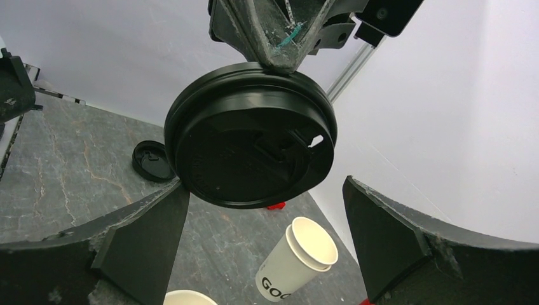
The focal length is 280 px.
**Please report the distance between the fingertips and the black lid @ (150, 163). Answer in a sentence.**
The distance separating the black lid @ (150, 163) from the fingertips is 0.421 m.

